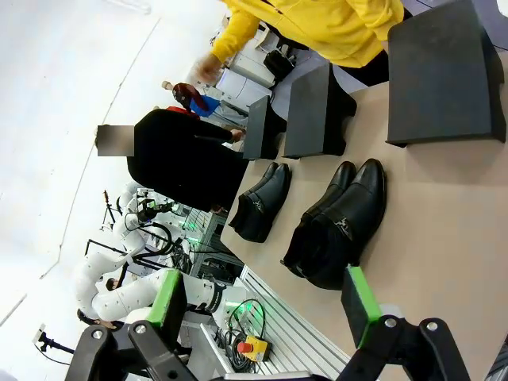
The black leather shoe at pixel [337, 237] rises 3.8 in from the table.
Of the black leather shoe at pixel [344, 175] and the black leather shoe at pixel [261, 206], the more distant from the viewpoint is the black leather shoe at pixel [261, 206].
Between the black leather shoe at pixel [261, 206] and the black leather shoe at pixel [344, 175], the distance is 13.3 in.
